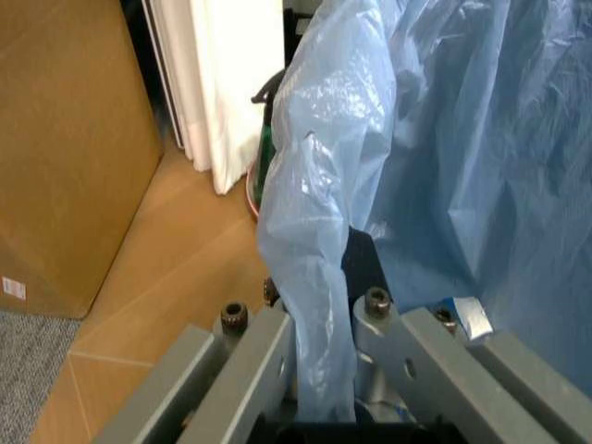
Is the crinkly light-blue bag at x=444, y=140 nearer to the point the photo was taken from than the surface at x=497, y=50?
No.
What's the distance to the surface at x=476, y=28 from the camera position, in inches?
6.2in, roughly.
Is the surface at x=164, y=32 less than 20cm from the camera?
No.
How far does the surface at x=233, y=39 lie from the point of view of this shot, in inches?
20.2in.
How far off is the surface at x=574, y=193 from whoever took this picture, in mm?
172mm, roughly.
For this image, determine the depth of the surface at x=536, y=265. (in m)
It's roughly 0.195m from the lens.
